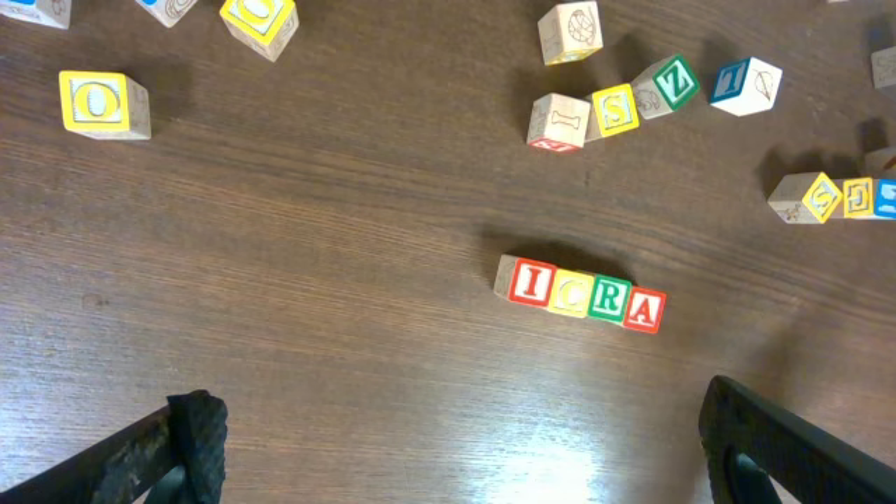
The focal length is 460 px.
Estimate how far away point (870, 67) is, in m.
0.399
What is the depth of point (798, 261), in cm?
39.7
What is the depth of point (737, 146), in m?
0.373
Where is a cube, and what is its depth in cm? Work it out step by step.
Location: (570, 35)
Edge pixels: (539, 37), (600, 27)
Span in pixels = √((600 − 539)² + (37 − 27)²) = 62 px
Physical span ≈ 4.1 cm
Depth = focal length × physical span ÷ span in pixels = 460 × 4.1 ÷ 62 = 30.4 cm
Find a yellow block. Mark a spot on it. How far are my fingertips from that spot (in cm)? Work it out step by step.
Where the fingertips would meet: pixel (444, 414), depth ≈ 9.5 cm
Yellow block: pixel (574, 284), depth ≈ 31.3 cm
Ahead = object depth − fingertip depth = 31.3 − 9.5 = 21.8 cm
Right of the fingertips ≈ 8.8 cm
Down from the fingertips ≈ -1.2 cm
Distance = √(ahead² + right² + down²) = √(21.8² + 8.8² + (-1.2)²) = 23.5 cm
